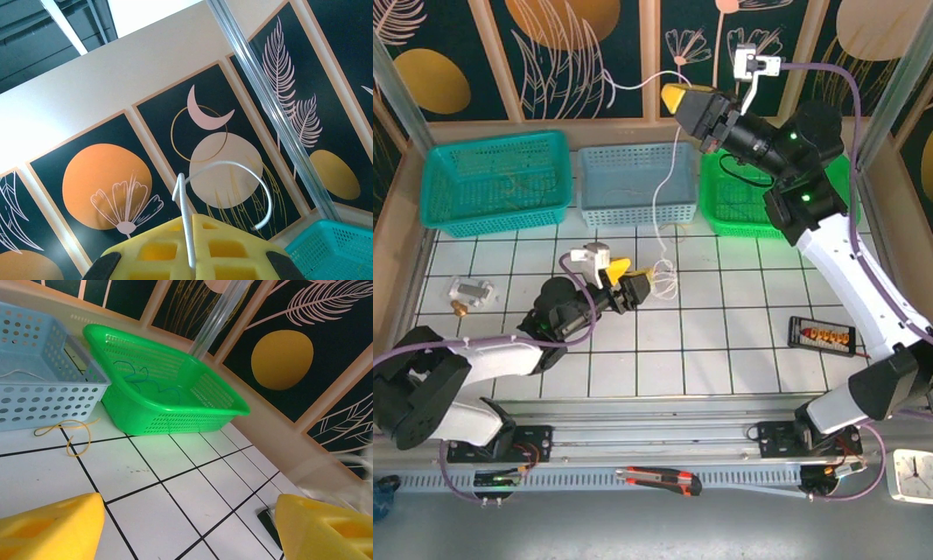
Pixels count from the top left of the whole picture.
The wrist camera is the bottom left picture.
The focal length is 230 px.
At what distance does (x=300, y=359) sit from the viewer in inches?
25.61

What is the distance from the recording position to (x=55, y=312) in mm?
467

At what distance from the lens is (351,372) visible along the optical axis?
1.910ft

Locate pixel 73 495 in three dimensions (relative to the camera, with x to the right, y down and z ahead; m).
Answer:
(-0.131, 0.086, 0.267)

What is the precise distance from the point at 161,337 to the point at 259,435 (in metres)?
0.430

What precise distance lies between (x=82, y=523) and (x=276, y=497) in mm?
516

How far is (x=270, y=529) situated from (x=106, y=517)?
0.938ft

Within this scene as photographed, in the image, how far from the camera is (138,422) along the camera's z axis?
37.6cm

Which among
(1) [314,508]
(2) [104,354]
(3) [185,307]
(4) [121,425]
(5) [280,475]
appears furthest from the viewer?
(3) [185,307]

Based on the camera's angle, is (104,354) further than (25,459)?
Yes

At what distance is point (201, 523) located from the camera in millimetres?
338

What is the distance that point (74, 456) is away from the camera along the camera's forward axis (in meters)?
0.309

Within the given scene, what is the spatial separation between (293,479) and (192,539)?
0.473 metres

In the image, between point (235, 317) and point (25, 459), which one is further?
point (235, 317)

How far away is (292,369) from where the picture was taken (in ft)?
2.182

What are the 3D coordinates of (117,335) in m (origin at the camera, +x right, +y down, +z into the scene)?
(-0.146, -0.182, 0.488)

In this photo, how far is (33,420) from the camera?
0.966ft
